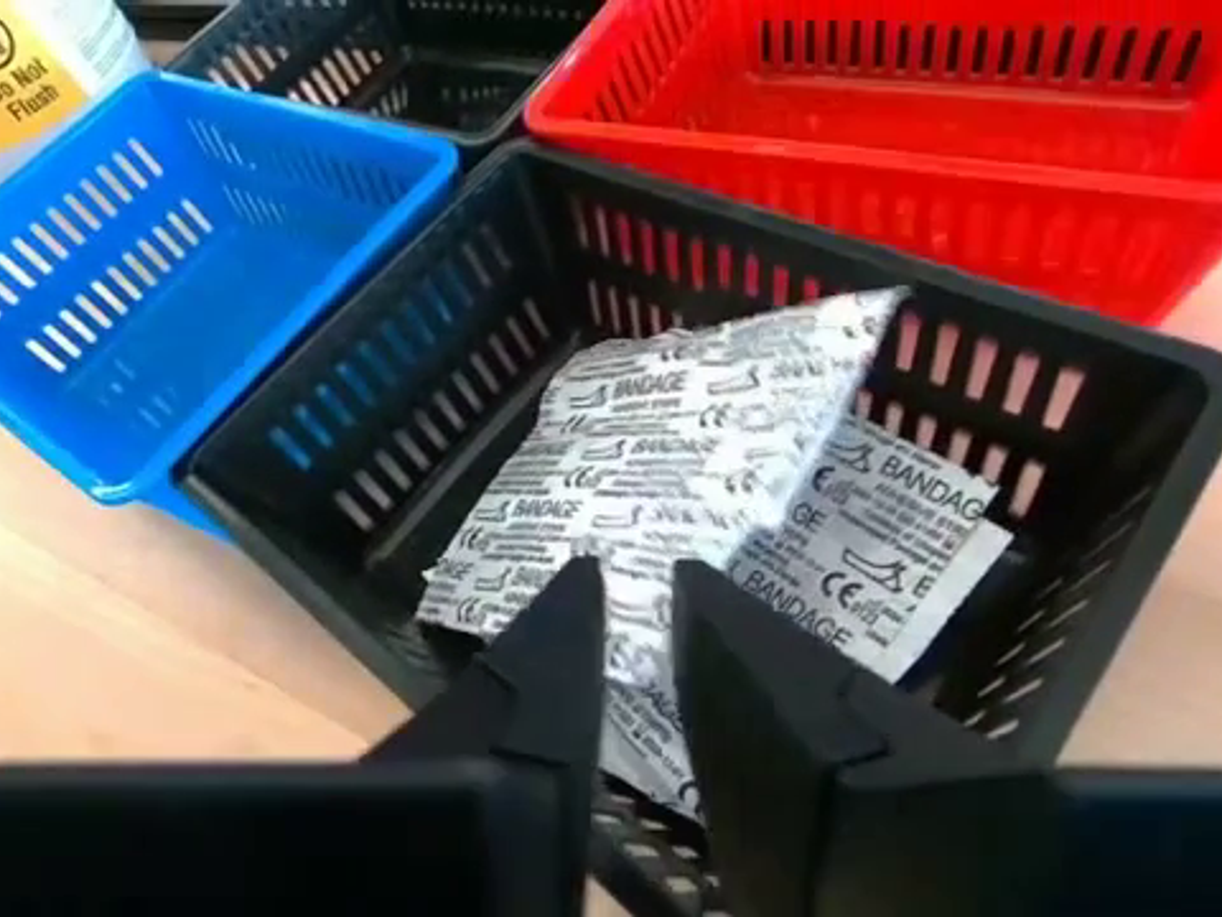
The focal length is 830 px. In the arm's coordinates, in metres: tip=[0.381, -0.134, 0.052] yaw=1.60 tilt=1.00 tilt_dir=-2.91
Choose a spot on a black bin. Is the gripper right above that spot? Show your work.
Black bin: pixel (1144, 406)
Where the gripper would land: (721, 739)
Gap right in the picture ≈ 0.076 m
Gap up in the picture ≈ 0.032 m
Picture right, in the arm's axes = (cos(yaw), sin(yaw)) = (cos(1.60), sin(1.60)) = (-0.029, 1.000)
Picture up, in the arm's axes = (-sin(yaw), cos(yaw)) = (-1.000, -0.029)
Move = gap right × picture right + gap up × picture up = 0.076 × (-0.029, 1.000) + 0.032 × (-1.000, -0.029) = (-0.034, 0.075) m
Goal = tip + move = (0.381, -0.134) + (-0.034, 0.075) = (0.347, -0.059) m
Distance to move = √((-0.034)² + 0.075²) = 0.082 m
Lined up (within 0.02 m)? 0.082 ≥ 0.02, so no
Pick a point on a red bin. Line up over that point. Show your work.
Red bin: pixel (978, 115)
Where the gripper would land: (721, 739)
Gap right in the picture ≈ 0.092 m
Gap up in the picture ≈ 0.163 m
Picture right, in the arm's axes = (cos(yaw), sin(yaw)) = (cos(1.60), sin(1.60)) = (-0.029, 1.000)
Picture up, in the arm's axes = (-sin(yaw), cos(yaw)) = (-1.000, -0.029)
Move = gap right × picture right + gap up × picture up = 0.092 × (-0.029, 1.000) + 0.163 × (-1.000, -0.029) = (-0.166, 0.087) m
Goal = tip + move = (0.381, -0.134) + (-0.166, 0.087) = (0.215, -0.047) m
Distance to move = √((-0.166)² + 0.087²) = 0.187 m
Already lined up (within 0.02 m)? 0.187 ≥ 0.02, so no
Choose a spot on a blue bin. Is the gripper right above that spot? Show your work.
Blue bin: pixel (164, 281)
Where the gripper would land: (721, 739)
Gap right in the picture ≈ -0.173 m
Gap up in the picture ≈ 0.167 m
Picture right, in the arm's axes = (cos(yaw), sin(yaw)) = (cos(1.60), sin(1.60)) = (-0.029, 1.000)
Picture up, in the arm's axes = (-sin(yaw), cos(yaw)) = (-1.000, -0.029)
Move = gap right × picture right + gap up × picture up = -0.173 × (-0.029, 1.000) + 0.167 × (-1.000, -0.029) = (-0.162, -0.178) m
Goal = tip + move = (0.381, -0.134) + (-0.162, -0.178) = (0.219, -0.312) m
Distance to move = √((-0.162)² + (-0.178)²) = 0.241 m
Lined up (within 0.02 m)? 0.241 ≥ 0.02, so no
